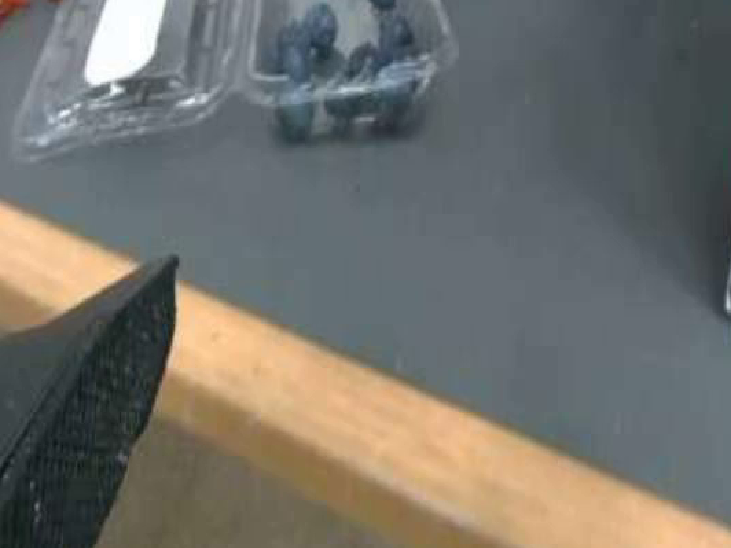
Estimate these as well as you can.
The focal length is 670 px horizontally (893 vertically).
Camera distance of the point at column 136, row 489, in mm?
1117

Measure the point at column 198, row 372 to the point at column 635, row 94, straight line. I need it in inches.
10.7

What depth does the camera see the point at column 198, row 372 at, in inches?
9.3

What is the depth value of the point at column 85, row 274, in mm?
265

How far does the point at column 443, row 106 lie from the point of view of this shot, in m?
0.353

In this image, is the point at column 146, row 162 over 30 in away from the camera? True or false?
false

